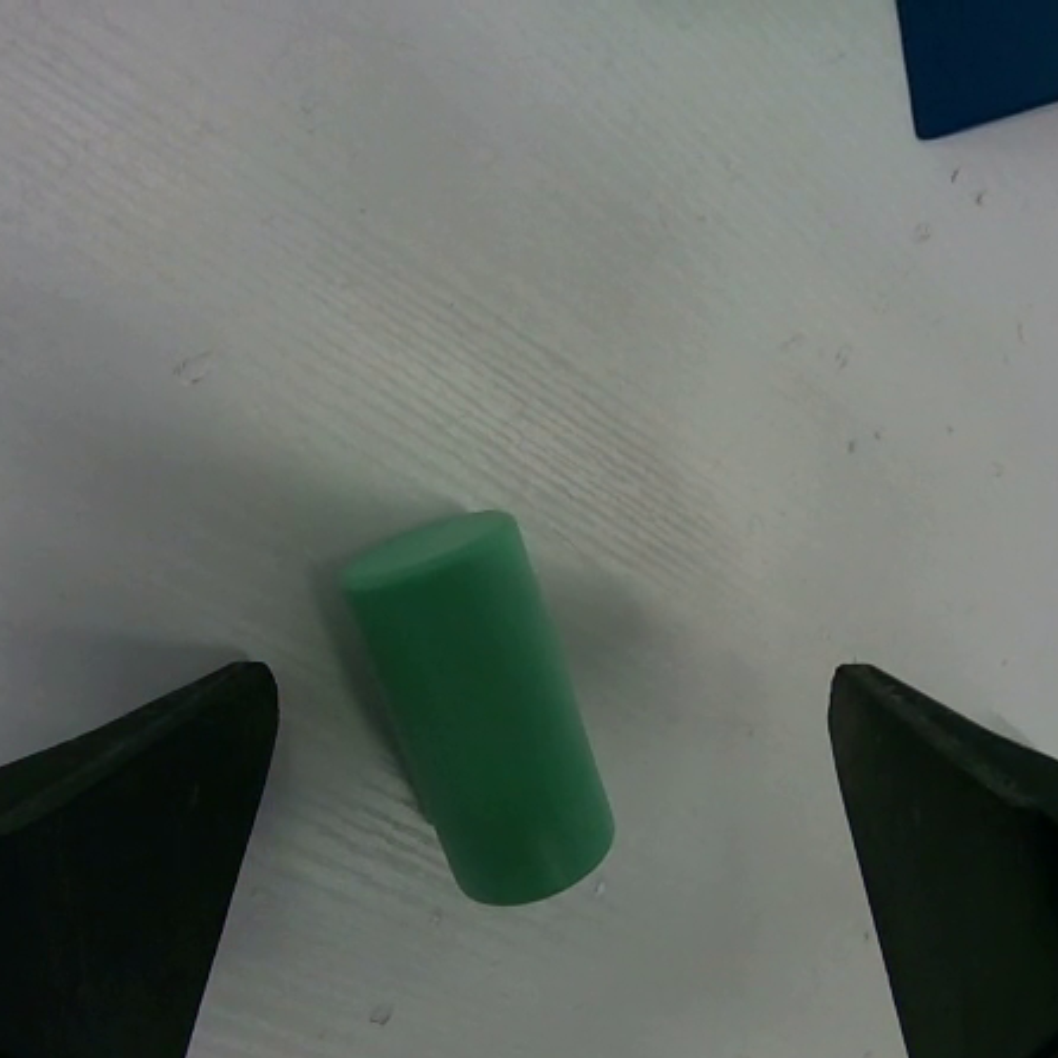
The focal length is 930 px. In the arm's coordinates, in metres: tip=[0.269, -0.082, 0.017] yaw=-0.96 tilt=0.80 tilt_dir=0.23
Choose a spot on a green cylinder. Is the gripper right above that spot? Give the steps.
Green cylinder: at (473, 715)
Going straight down, the gripper lands at: (542, 729)
Gap right in the picture ≈ -0.013 m
Gap up in the picture ≈ 0.006 m
Picture right, in the arm's axes = (cos(yaw), sin(yaw)) = (cos(-0.96), sin(-0.96)) = (0.574, -0.819)
Picture up, in the arm's axes = (-sin(yaw), cos(yaw)) = (0.819, 0.574)
Move = gap right * picture right + gap up * picture up = -0.013 * (0.574, -0.819) + 0.006 * (0.819, 0.574) = (-0.003, 0.014) m
New position = tip + move = (0.269, -0.082) + (-0.003, 0.014) = (0.266, -0.068) m
Distance to move = sqrt((-0.003)^2 + 0.014^2) = 0.014 m
Lined up (within 0.02 m)? 0.014 < 0.02, so yes
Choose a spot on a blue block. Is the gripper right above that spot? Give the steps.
Blue block: at (1018, 58)
Going straight down, the gripper lands at: (542, 729)
Gap right in the picture ≈ 0.093 m
Gap up in the picture ≈ 0.118 m
Picture right, in the arm's axes = (cos(yaw), sin(yaw)) = (cos(-0.96), sin(-0.96)) = (0.574, -0.819)
Picture up, in the arm's axes = (-sin(yaw), cos(yaw)) = (0.819, 0.574)
Move = gap right * picture right + gap up * picture up = 0.093 * (0.574, -0.819) + 0.118 * (0.819, 0.574) = (0.150, -0.008) m
New position = tip + move = (0.269, -0.082) + (0.150, -0.008) = (0.419, -0.090) m
Distance to move = sqrt(0.150^2 + (-0.008)^2) = 0.150 m
Lined up (within 0.02 m)? 0.150 >= 0.02, so no
